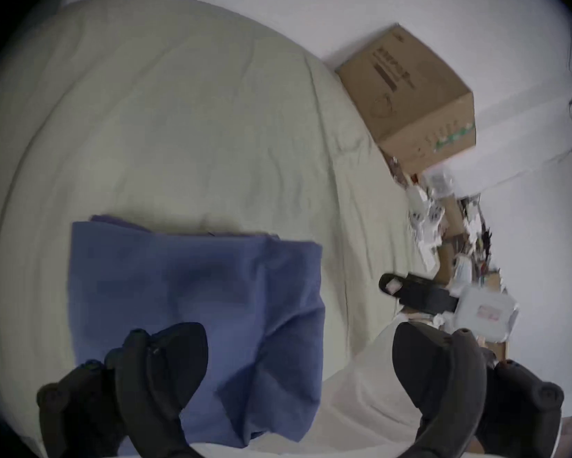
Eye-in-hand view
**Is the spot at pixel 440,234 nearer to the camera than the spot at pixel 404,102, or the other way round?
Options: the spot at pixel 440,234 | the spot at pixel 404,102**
the spot at pixel 404,102

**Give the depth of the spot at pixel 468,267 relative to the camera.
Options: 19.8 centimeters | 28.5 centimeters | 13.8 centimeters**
19.8 centimeters

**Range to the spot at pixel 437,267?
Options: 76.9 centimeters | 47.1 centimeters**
76.9 centimeters

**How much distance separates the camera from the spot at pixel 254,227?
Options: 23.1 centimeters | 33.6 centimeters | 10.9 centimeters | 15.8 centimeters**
23.1 centimeters

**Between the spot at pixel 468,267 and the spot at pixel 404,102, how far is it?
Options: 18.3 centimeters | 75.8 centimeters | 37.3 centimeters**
75.8 centimeters

